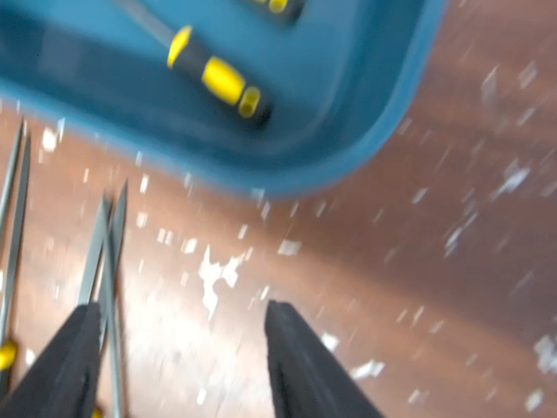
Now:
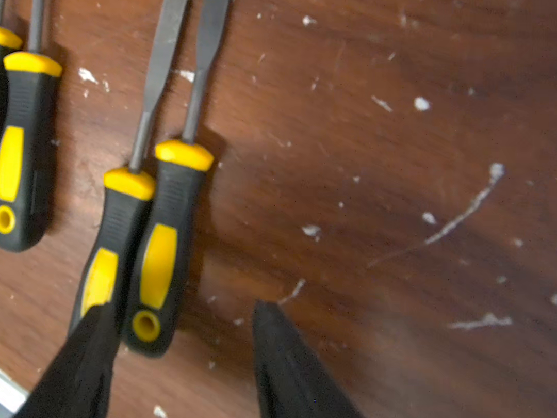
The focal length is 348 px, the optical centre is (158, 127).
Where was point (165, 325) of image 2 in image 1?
out of view
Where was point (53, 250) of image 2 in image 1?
out of view
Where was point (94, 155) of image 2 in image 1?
hidden
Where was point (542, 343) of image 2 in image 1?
out of view
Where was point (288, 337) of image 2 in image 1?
on the gripper
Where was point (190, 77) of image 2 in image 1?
hidden
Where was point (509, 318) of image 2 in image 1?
out of view
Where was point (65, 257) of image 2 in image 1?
out of view
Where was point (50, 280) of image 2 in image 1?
out of view
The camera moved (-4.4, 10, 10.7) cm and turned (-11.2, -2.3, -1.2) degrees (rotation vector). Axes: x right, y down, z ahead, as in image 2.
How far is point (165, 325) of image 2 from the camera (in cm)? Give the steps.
Match in image 1: out of view, so can't triangulate
Depth ≈ 10.2 cm
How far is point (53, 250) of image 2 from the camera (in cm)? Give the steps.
Match in image 1: out of view, so can't triangulate
Depth ≈ 12.7 cm
